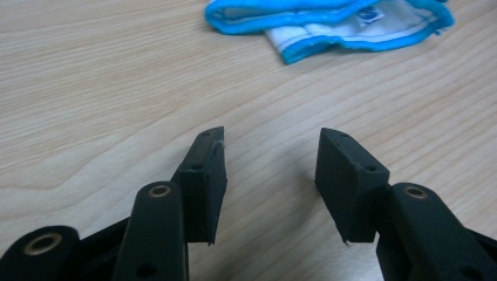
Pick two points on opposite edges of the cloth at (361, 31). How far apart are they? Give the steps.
Physical size: about 13.1 cm
Edges: (219, 31), (438, 31)
Size in the image = 438 - 219 = 219 px
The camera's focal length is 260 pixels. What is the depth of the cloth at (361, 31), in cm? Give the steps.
Distance = focal length * physical size / size in the image = 260 * 13.1 / 219 = 15.6 cm
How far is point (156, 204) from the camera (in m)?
0.06
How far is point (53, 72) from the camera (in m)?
0.13
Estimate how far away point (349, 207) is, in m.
0.07
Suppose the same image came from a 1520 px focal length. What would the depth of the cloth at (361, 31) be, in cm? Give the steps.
Distance = focal length * physical size / size in the image = 1520 * 13.1 / 219 = 90.9 cm
